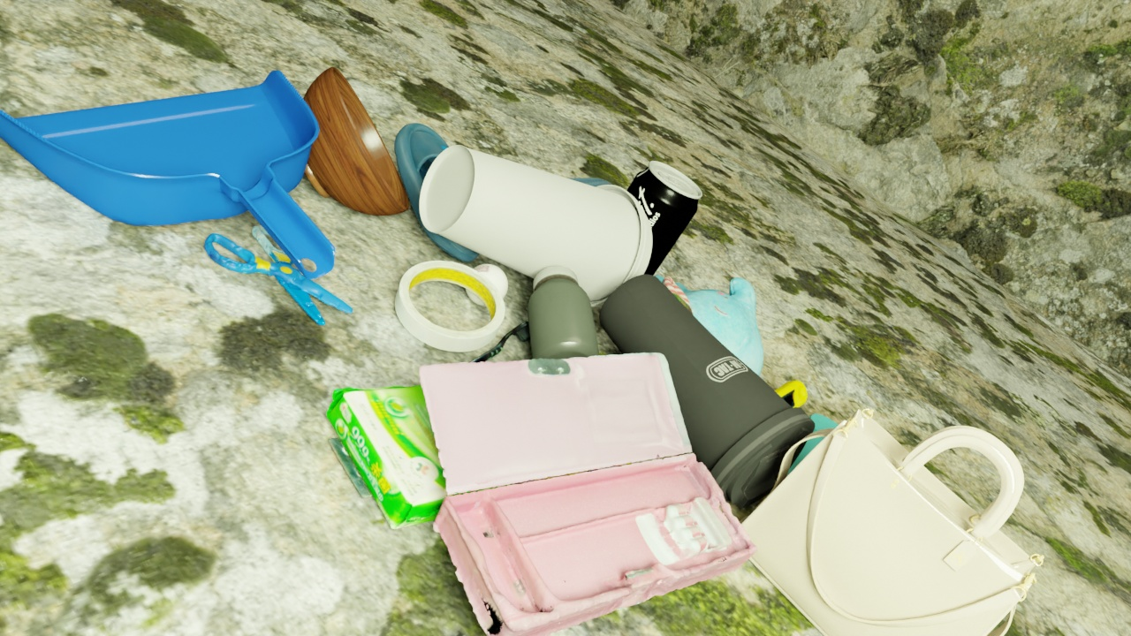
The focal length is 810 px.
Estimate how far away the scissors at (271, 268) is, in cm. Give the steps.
Edge pixels: (217, 233), (350, 312)
Physical size across the line of sight ≈ 12.5 cm
Size in the image = √((350 − 217)² + (312 − 233)²) = 155 px
Distance = focal length × physical size / size in the image = 810 × 12.5 / 155 = 65.3 cm
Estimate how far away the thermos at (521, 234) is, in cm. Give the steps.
Edge pixels: (427, 171), (650, 260)
Physical size across the line of sight ≈ 23.5 cm
Size in the image = √((650 − 427)² + (260 − 171)²) = 240 px
Distance = focal length × physical size / size in the image = 810 × 23.5 / 240 = 79.3 cm
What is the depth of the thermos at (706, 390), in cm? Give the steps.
Edge pixels: (601, 306), (779, 467)
Physical size across the line of sight ≈ 21.9 cm
Size in the image = √((779 − 601)² + (467 − 306)²) = 240 px
Distance = focal length × physical size / size in the image = 810 × 21.9 / 240 = 73.9 cm
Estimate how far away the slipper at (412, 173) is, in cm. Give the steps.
Edge pixels: (420, 123), (459, 261)
Physical size across the line of sight ≈ 15.0 cm
Size in the image = √((459 − 420)² + (261 − 123)²) = 143 px
Distance = focal length × physical size / size in the image = 810 × 15.0 / 143 = 85.0 cm
